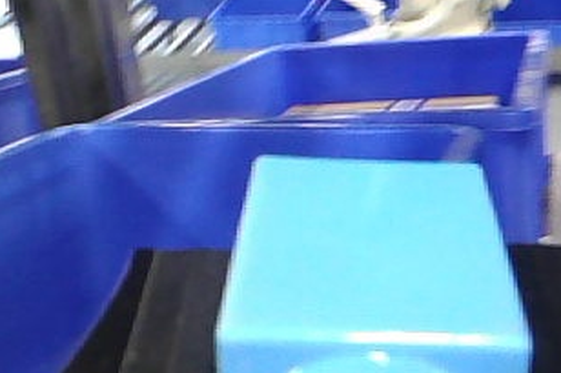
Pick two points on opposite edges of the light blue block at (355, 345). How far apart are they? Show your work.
True size ≈ 3.0 cm
Endpoints: (217, 345), (529, 345)
Size in pixels = 529 − 217 = 312 px
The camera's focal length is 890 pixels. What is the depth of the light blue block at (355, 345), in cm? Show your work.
Distance = focal length × true size ÷ size in pixels = 890 × 3.0 ÷ 312 = 8.6 cm
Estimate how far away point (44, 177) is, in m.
0.639
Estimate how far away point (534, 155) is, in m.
0.656
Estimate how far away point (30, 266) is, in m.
0.622
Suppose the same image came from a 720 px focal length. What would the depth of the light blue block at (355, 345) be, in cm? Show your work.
Distance = focal length × true size ÷ size in pixels = 720 × 3.0 ÷ 312 = 6.9 cm
